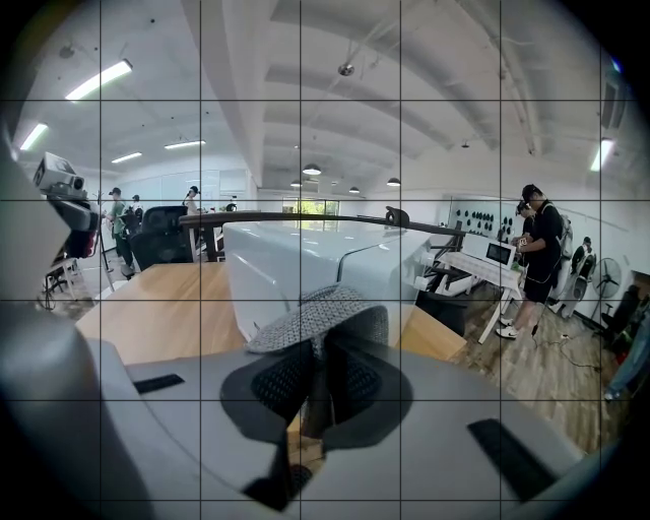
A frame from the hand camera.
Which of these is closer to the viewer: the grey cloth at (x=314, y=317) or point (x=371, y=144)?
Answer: Going with the grey cloth at (x=314, y=317).
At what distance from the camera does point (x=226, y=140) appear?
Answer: 3.66m or so.
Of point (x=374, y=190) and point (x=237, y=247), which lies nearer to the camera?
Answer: Going with point (x=237, y=247).
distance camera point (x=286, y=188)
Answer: Roughly 5.81m.
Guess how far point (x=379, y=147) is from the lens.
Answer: Somewhere near 4.39m.
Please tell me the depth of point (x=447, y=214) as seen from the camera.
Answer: Around 4.40m.
